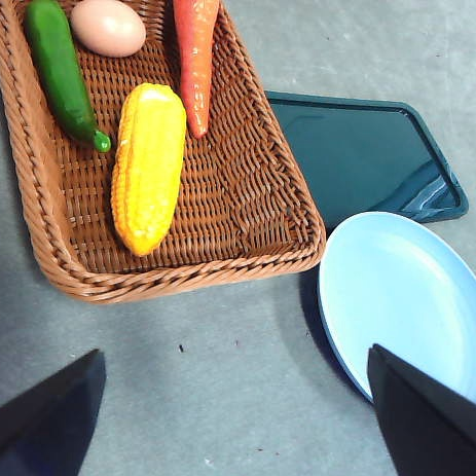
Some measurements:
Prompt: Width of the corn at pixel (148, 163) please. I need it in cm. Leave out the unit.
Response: 4.4

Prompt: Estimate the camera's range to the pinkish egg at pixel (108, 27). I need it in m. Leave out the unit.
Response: 0.367

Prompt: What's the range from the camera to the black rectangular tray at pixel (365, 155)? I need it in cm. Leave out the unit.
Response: 51.0

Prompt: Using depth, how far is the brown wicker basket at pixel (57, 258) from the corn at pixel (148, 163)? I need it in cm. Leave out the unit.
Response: 9.5

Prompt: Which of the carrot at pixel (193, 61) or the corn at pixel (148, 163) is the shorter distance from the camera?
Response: corn

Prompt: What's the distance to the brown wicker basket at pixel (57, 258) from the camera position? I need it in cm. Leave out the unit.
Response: 24.3

